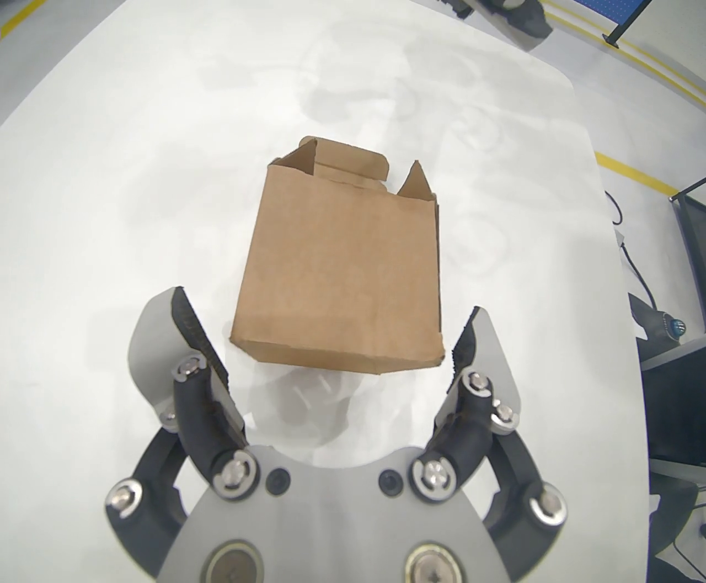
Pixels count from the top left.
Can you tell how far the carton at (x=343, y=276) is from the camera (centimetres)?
10.3 cm.

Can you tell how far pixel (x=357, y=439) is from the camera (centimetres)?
16.1 cm.

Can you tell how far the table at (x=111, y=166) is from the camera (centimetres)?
18.8 cm.

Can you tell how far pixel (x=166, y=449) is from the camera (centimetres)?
7.5 cm.

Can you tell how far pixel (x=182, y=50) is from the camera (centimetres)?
23.8 cm.

